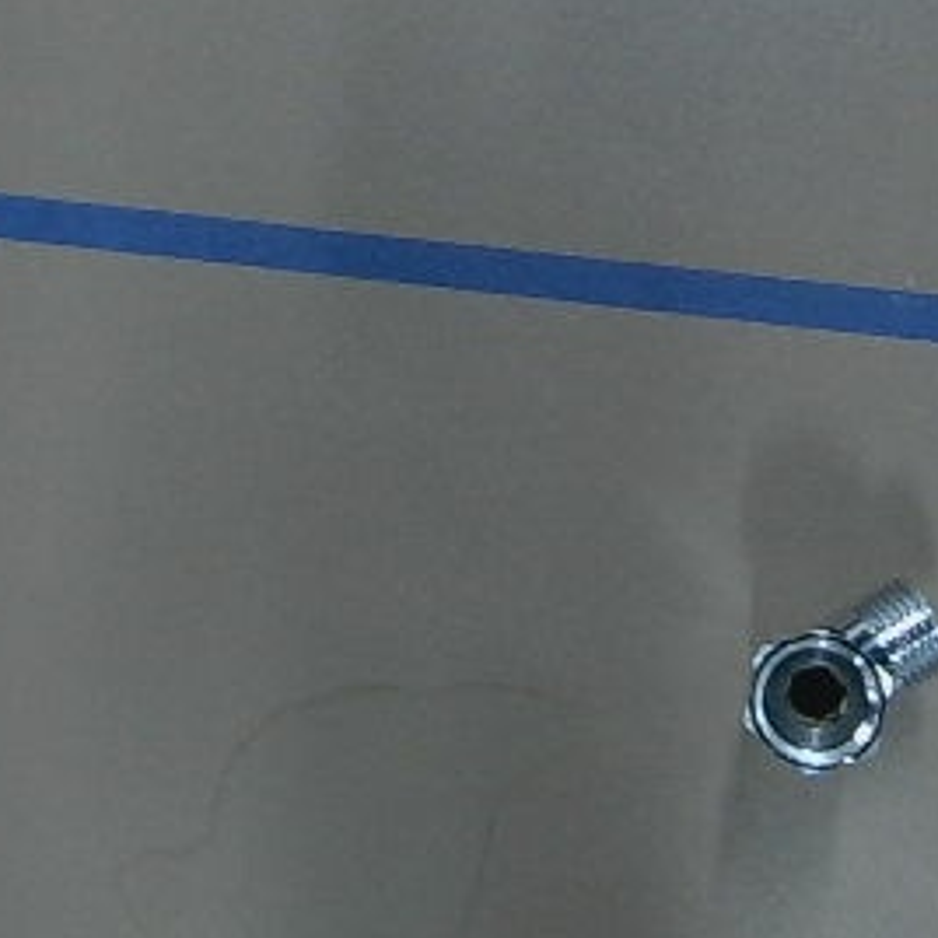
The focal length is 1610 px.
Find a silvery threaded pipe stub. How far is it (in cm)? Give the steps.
Pixel: (820, 694)
Edges: (821, 628), (878, 741)
Apparent size = √((878 − 821)² + (741 − 628)²) = 127 px
True size ≈ 2.2 cm
Depth = focal length × true size ÷ apparent size = 1610 × 2.2 ÷ 127 = 27.9 cm
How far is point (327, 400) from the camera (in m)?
0.353
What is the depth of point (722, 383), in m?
0.346
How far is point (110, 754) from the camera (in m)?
0.356
